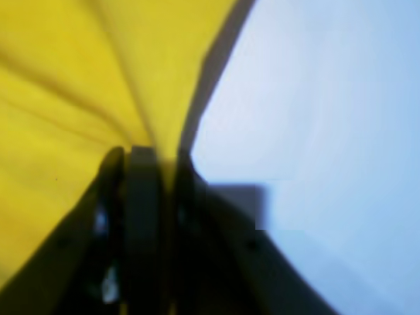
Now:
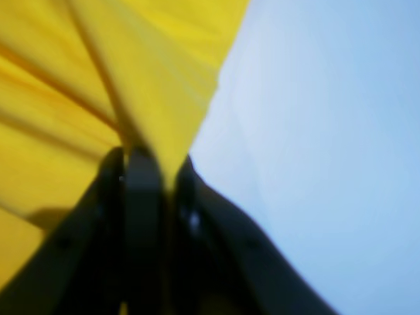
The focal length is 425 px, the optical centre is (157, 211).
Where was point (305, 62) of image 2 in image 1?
[305, 134]
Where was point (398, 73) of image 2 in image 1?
out of view
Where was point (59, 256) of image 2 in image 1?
on the gripper
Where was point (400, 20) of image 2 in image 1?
out of view
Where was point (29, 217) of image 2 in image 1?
out of view
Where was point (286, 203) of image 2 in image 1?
out of view
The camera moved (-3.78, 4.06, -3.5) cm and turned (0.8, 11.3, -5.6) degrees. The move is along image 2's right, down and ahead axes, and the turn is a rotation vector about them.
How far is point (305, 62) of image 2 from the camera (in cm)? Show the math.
In image 1: (305, 134)
Lens distortion: small
Corrected for the turn = (305, 134) rotated by (-0.8, -11.3, 5.6) degrees = (222, 154)
Disparity in y = 154 - 62 = 92 px
Pixels from centre = 154 - 211 = -57 px
Depth = (focal length * move down - pixels from centre * move ahead) / disparity = (425 * 4.06 - (-57) * (-3.5)) / 92 = (1725.5 - 199.5) / 92 = 1526 / 92 = 16.6 cm
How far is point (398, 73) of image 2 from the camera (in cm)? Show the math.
In image 1: out of view, so can't triangulate
Estimated depth ~ 16.8 cm
